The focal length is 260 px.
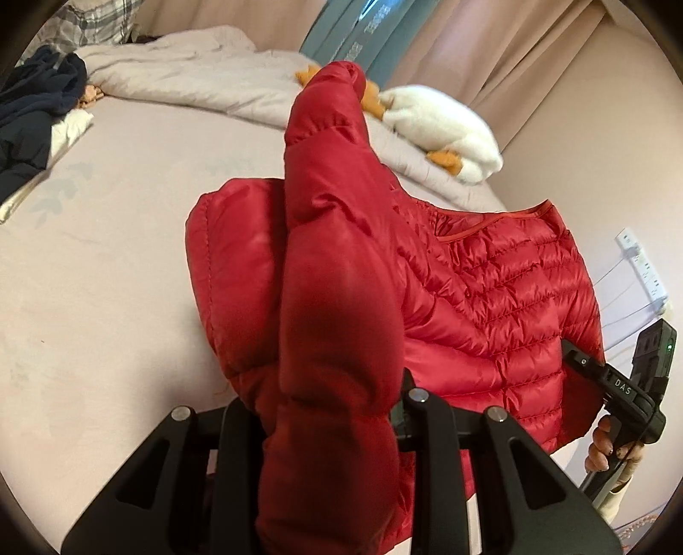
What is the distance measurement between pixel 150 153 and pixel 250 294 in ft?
1.384

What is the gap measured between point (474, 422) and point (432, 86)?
4.851 feet

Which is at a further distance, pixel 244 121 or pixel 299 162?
pixel 244 121

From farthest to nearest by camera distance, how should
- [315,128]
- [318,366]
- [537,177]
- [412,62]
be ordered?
[537,177] > [412,62] > [315,128] > [318,366]

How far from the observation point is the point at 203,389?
183mm

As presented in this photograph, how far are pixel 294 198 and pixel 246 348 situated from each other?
4.6cm

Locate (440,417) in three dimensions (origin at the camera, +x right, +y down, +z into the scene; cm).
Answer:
(2.9, 4.1, 6.6)

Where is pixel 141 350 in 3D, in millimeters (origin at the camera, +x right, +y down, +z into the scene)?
(-174, 61, 171)

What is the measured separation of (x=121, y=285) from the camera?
190 mm

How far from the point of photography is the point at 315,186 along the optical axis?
71mm

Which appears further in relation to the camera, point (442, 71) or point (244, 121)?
point (442, 71)

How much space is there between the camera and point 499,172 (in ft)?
4.352

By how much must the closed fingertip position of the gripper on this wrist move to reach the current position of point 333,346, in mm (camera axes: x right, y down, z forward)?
(-2, -20, -73)

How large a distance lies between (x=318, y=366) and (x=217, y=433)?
4.5 centimetres

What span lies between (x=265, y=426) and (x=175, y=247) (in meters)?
0.256

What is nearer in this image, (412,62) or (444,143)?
(444,143)

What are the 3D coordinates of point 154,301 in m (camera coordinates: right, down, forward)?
(-0.178, 0.021, 0.202)

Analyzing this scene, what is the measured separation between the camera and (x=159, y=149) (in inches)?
12.50

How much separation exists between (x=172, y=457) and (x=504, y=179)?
174.2 centimetres

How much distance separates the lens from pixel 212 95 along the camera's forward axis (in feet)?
1.446

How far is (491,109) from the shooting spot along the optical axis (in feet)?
3.534

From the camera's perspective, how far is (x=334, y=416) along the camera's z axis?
0.177 ft

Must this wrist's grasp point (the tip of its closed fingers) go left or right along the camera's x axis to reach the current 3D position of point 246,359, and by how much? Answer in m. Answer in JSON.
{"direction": "left", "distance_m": 0.027}

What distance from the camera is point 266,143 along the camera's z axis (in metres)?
0.462

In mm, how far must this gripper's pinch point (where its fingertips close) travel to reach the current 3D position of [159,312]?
183

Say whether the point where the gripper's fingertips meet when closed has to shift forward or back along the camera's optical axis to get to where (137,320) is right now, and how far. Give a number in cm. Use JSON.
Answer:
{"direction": "forward", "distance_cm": 5.3}

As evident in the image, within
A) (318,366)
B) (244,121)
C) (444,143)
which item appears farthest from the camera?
(444,143)
